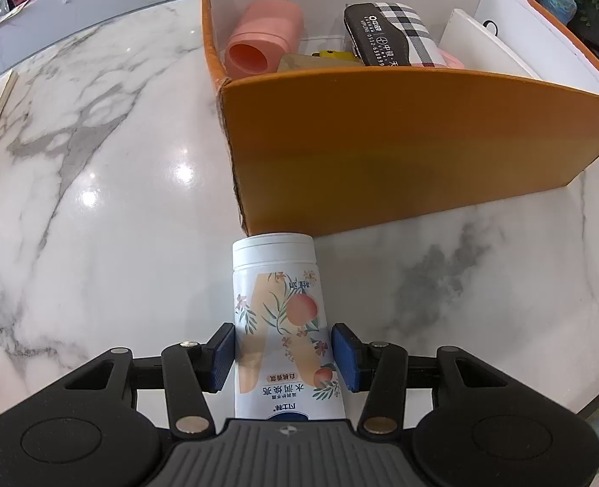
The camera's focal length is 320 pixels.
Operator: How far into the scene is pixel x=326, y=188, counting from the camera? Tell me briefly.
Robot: In camera coordinates, pixel x=326, y=188 has a depth of 5.5 inches.
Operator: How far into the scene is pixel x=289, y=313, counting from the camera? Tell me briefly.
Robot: In camera coordinates, pixel x=289, y=313 has a depth of 5.2 inches.
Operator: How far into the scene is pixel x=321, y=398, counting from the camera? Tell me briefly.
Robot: In camera coordinates, pixel x=321, y=398 has a depth of 4.7 inches.
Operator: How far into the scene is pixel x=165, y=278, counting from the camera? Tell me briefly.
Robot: In camera coordinates, pixel x=165, y=278 has a depth of 6.9 inches.
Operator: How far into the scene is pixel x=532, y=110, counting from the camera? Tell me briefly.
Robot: In camera coordinates, pixel x=532, y=110 has a depth of 4.3 inches.
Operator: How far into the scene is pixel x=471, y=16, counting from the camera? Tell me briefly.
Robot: In camera coordinates, pixel x=471, y=16 has a depth of 9.9 inches.
